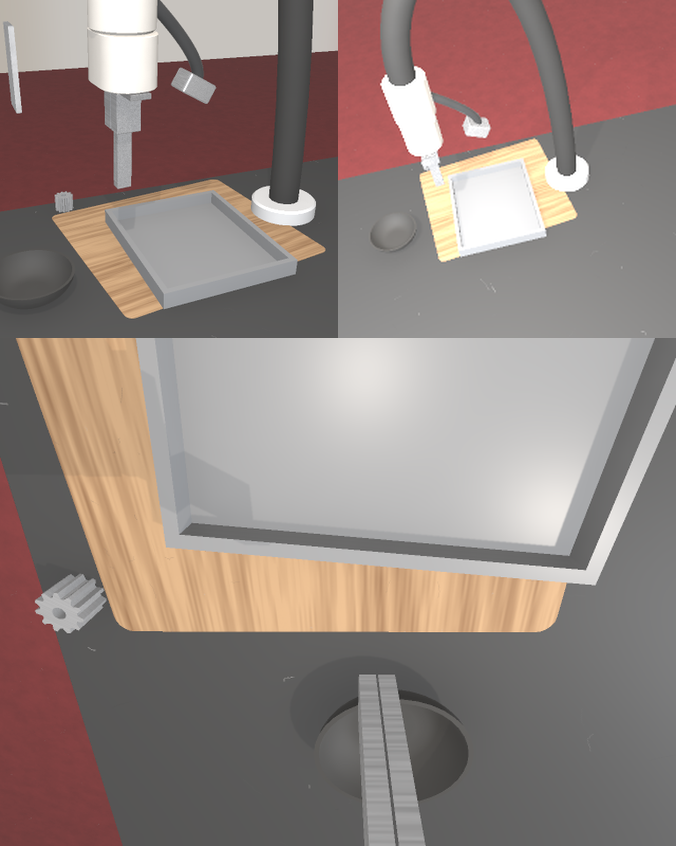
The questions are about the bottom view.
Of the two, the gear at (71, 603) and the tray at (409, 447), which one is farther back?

the gear

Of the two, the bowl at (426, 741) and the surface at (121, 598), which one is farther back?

the bowl at (426, 741)

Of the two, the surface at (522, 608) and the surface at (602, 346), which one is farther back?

the surface at (522, 608)

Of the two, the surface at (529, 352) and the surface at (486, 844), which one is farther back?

the surface at (486, 844)

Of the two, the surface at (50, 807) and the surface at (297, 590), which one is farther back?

the surface at (50, 807)

